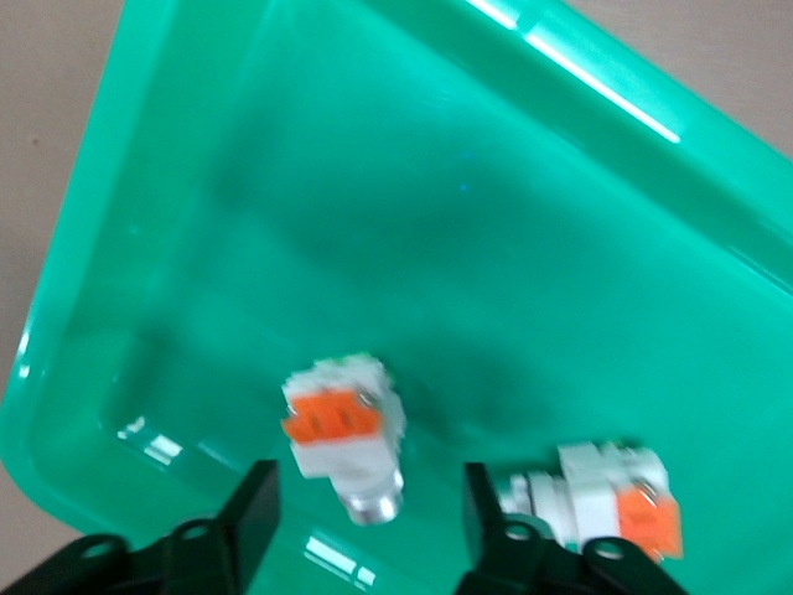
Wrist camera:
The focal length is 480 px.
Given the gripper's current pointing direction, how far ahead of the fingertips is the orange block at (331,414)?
6 mm
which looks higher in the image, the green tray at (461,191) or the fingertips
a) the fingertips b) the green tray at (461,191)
b) the green tray at (461,191)
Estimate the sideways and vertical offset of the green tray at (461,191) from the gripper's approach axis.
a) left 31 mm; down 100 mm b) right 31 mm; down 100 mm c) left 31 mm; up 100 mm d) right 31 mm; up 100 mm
d) right 31 mm; up 100 mm
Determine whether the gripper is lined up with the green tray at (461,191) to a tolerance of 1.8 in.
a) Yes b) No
b) No
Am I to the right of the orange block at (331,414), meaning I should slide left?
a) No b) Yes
b) Yes
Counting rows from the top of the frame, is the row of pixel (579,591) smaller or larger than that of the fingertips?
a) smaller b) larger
b) larger
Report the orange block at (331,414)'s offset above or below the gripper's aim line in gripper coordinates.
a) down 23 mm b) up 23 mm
b) up 23 mm
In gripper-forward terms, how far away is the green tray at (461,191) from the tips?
7 mm
